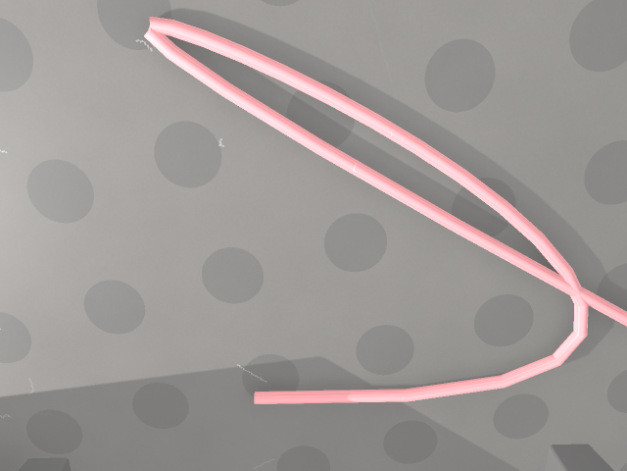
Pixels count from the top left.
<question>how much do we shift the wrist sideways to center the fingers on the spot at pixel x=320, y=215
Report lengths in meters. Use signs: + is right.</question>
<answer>0.005</answer>
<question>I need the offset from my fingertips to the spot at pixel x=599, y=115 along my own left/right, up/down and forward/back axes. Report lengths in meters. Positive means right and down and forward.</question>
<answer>(0.098, -0.058, 0.094)</answer>
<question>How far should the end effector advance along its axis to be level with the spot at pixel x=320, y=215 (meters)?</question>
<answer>0.096</answer>
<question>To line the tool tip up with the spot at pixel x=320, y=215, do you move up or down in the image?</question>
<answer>up</answer>
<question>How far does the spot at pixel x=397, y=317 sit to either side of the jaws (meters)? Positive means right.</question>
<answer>0.035</answer>
